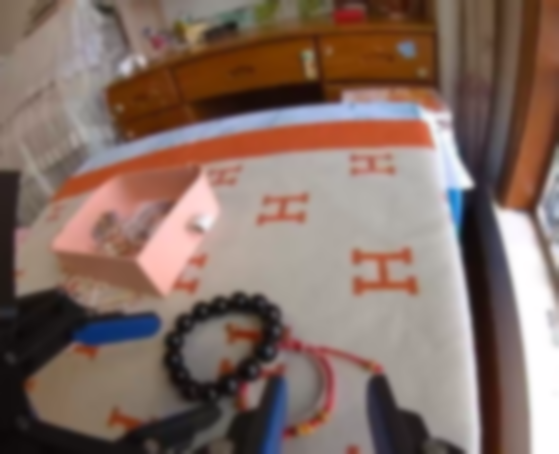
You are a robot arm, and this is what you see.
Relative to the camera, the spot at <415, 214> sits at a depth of twenty-seven centimetres.
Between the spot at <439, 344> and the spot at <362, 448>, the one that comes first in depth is the spot at <362, 448>.
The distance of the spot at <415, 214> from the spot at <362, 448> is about twenty centimetres.
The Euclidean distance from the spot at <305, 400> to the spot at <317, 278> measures nine centimetres.
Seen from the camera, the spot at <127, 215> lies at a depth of forty centimetres.
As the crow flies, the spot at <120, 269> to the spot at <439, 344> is twenty-six centimetres.
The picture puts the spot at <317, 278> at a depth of twenty-five centimetres.
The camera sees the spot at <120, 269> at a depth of twenty-seven centimetres.
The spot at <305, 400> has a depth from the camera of eighteen centimetres.
